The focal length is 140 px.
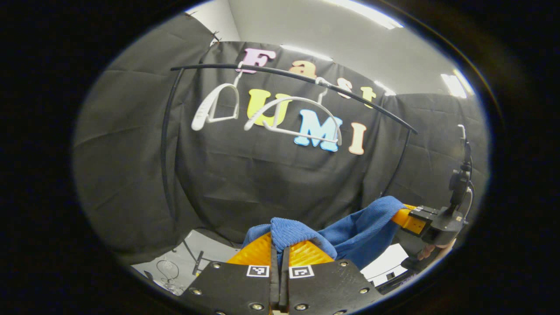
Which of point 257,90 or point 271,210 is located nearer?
point 257,90

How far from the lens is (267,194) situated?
3.656 ft

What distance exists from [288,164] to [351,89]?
993 millimetres

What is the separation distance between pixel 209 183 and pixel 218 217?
16.00 inches

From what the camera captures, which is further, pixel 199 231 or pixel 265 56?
pixel 199 231

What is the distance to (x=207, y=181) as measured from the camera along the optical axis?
101.1cm

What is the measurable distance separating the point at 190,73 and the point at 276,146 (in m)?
1.03

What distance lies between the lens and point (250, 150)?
1005 millimetres

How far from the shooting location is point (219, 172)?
100.7cm

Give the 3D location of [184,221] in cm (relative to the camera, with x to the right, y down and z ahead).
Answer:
(-89.0, 66.7, 96.1)

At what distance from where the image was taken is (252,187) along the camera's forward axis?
107.4cm

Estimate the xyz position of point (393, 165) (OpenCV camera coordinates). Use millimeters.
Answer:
(1081, 65, 997)

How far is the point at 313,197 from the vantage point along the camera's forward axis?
1.22m

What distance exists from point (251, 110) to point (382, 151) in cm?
133.0

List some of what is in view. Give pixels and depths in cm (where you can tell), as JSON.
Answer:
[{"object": "rail", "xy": [284, 74], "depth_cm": 31.0}, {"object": "blue garment", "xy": [350, 232]}]

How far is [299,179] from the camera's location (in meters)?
1.12

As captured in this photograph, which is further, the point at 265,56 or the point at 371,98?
the point at 371,98

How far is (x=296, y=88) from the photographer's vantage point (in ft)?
3.21
